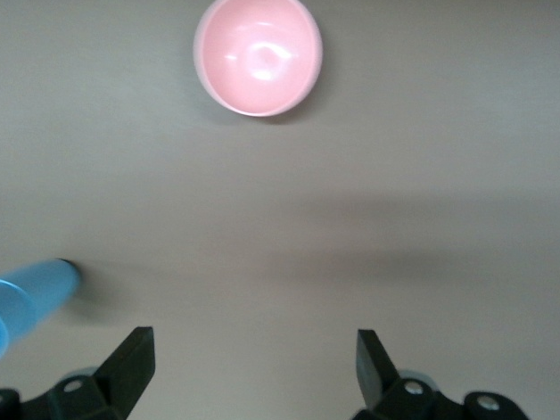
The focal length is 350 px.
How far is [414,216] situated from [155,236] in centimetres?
36.0

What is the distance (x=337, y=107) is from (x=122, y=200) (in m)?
0.317

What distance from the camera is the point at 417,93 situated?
43.4cm

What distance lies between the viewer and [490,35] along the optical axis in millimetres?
417

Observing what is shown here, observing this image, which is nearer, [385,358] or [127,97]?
[385,358]

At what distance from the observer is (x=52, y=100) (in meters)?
0.453

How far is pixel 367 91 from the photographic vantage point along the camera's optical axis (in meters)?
0.436

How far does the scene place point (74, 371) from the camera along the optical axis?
21.22 inches

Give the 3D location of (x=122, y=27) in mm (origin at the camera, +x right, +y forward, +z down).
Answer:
(-197, 431, -229)

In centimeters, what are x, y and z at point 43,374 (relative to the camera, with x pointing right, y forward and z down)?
(-37.6, 54.3, 26.1)

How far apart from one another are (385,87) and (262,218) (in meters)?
0.232

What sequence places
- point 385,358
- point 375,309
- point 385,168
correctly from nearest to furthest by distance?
point 385,358, point 385,168, point 375,309

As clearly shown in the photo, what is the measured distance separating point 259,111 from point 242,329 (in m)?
0.315

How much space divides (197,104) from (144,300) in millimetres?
294

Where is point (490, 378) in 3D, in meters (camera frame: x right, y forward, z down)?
(0.319, 0.514, 0.255)

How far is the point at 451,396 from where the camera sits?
1.717 feet

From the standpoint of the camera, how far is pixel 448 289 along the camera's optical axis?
487mm

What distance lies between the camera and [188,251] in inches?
19.29

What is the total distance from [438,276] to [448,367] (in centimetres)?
15.0

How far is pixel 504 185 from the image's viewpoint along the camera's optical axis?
1.487 feet

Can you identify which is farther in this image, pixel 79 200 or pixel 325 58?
pixel 79 200

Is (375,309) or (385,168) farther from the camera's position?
(375,309)

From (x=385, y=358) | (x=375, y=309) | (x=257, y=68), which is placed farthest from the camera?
(x=375, y=309)
